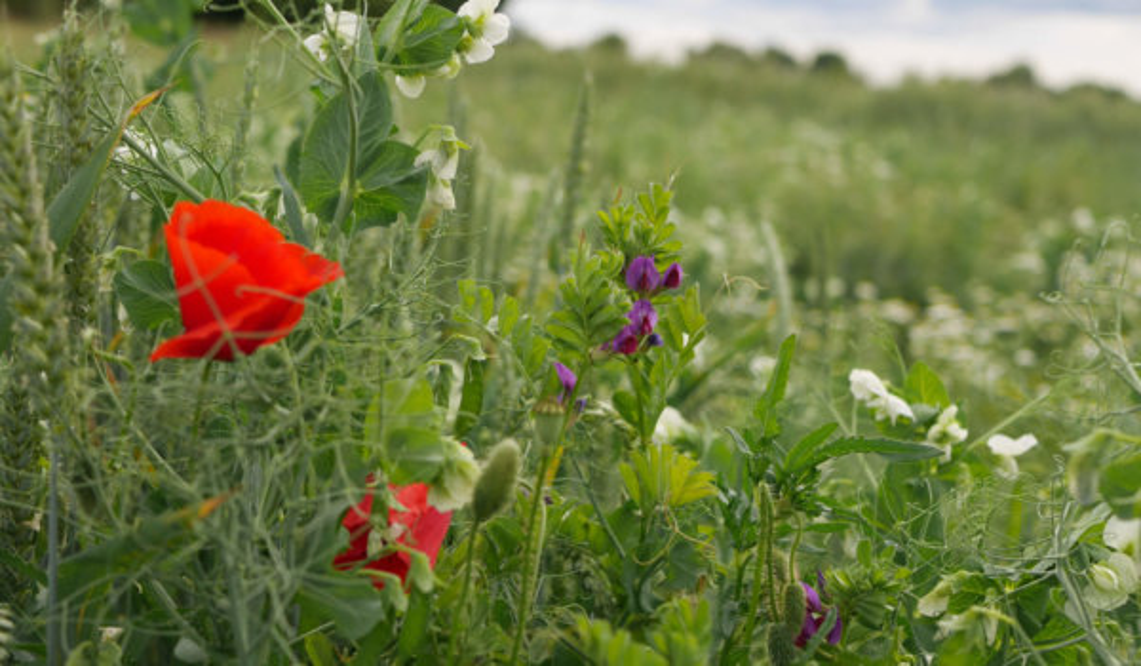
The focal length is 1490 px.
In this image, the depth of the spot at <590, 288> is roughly 48 cm.
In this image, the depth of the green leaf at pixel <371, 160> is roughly 50 cm.
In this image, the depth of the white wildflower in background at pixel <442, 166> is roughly 51 cm.
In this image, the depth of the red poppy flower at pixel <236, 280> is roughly 42 cm.
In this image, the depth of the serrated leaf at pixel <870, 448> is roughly 50 cm.
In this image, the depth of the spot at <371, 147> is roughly 50 cm.
